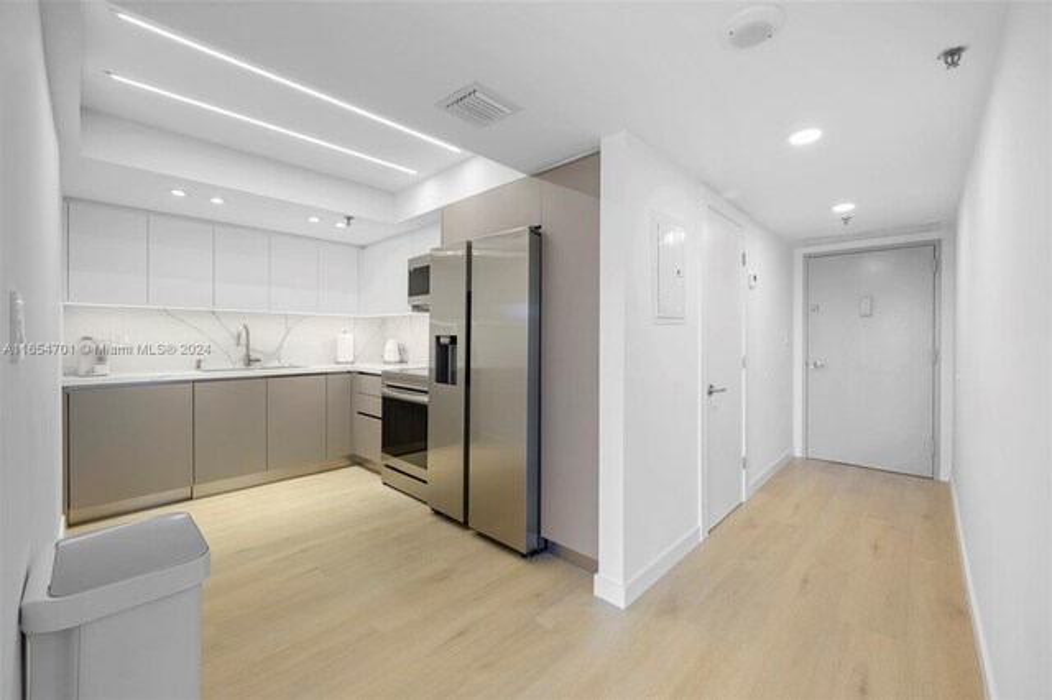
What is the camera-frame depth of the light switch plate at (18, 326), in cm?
101.0
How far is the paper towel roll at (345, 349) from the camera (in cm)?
498.4
